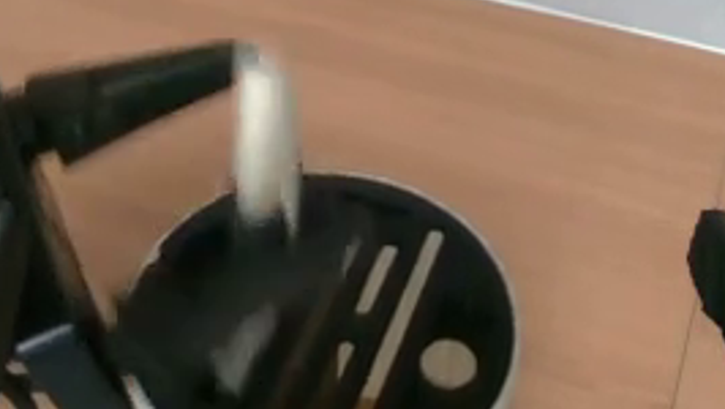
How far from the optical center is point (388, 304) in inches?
13.57

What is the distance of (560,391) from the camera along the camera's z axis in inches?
22.02

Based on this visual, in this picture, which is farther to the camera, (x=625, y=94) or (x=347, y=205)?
(x=625, y=94)

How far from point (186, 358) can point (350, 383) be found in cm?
6.2

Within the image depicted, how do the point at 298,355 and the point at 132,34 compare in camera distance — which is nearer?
the point at 298,355

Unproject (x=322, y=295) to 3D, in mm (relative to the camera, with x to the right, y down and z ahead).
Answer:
(-16, 35, 344)

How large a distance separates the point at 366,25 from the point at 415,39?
0.160ft

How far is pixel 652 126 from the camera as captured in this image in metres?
0.729

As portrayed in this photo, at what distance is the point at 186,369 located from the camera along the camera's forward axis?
0.326 m

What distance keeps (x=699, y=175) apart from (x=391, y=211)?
40.3cm

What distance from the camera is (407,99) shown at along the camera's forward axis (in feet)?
2.474

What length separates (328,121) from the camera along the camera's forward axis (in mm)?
731

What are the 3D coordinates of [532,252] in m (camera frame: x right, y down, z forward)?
(0.118, 0.034, 0.636)

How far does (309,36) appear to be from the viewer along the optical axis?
31.65 inches

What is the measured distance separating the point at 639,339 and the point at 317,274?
313 mm

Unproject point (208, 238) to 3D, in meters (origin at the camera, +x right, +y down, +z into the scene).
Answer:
(-0.062, 0.014, 0.353)

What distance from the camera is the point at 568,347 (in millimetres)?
582

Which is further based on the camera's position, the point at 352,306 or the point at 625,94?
the point at 625,94

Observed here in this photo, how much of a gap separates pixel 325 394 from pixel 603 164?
0.438 m

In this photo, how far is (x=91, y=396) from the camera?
27.6 centimetres

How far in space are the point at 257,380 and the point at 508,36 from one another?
559mm
